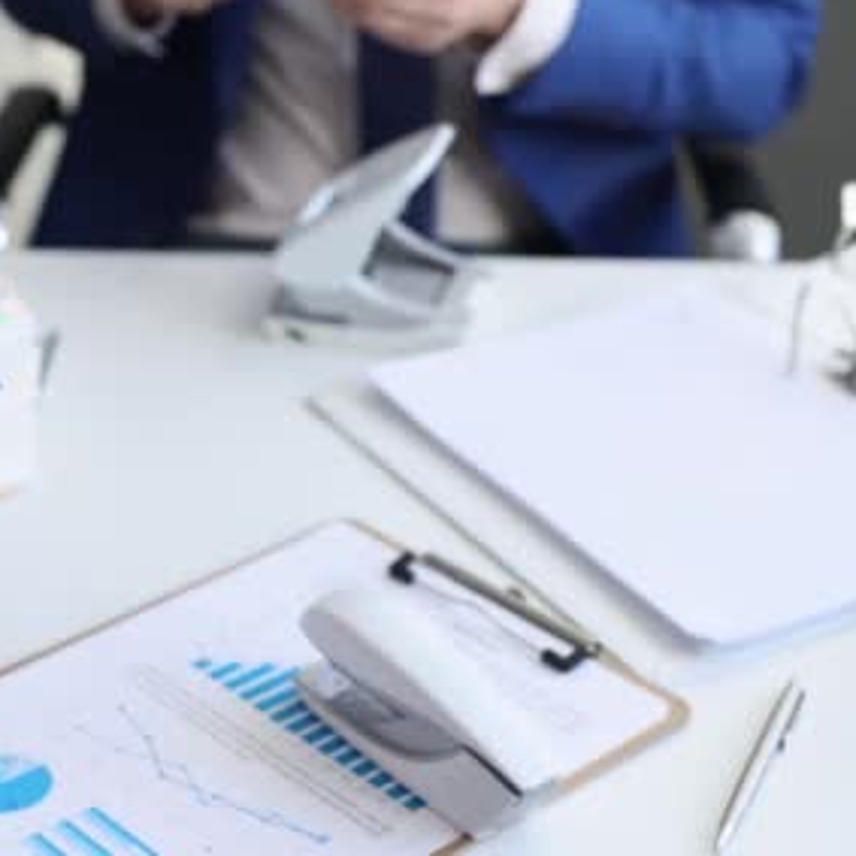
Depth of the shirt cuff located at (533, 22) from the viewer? Estimated at 168.0 cm.
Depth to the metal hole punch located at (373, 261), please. 157.6 cm or so.
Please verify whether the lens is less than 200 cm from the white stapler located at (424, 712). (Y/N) Y.
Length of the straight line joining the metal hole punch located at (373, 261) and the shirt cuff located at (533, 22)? 19.8 cm or so.
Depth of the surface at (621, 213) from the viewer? Estimated at 184.0 cm.
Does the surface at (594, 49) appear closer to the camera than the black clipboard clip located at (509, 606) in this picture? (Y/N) N.
